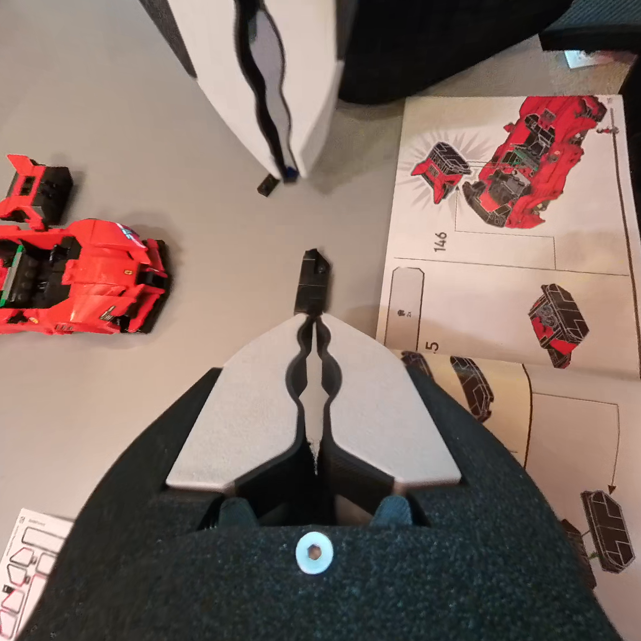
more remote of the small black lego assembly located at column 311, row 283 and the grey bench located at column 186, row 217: grey bench
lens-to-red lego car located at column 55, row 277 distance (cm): 18
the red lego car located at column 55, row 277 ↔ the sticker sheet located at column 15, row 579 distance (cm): 17
